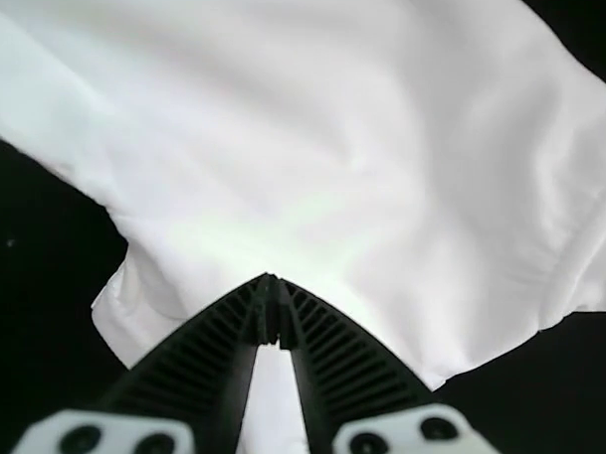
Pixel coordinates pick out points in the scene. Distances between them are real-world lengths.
The spot at column 83, row 246 and the spot at column 6, row 336 are 50 millimetres apart.
The spot at column 361, row 419 and the spot at column 386, row 399 are 7 millimetres apart.
The spot at column 2, row 443 and the spot at column 111, row 228 are 108 millimetres apart.
The spot at column 386, row 399 is at a depth of 86 millimetres.
Of the spot at column 83, row 246 and the spot at column 361, row 419, the one in front from the camera's view is the spot at column 361, row 419.
